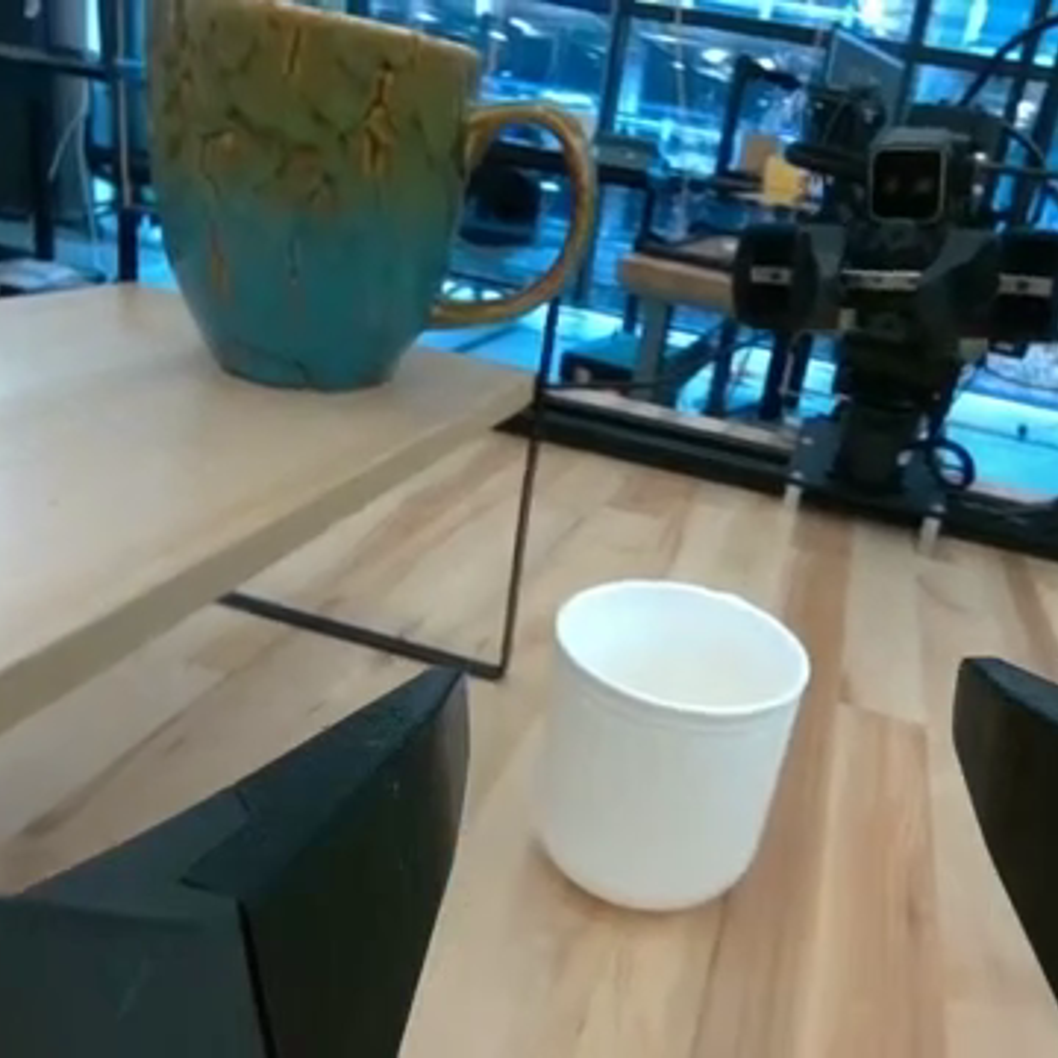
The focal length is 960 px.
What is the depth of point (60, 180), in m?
3.40
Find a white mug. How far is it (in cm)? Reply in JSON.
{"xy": [671, 733], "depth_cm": 29.0}
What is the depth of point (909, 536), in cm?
73.3
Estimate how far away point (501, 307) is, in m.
0.33
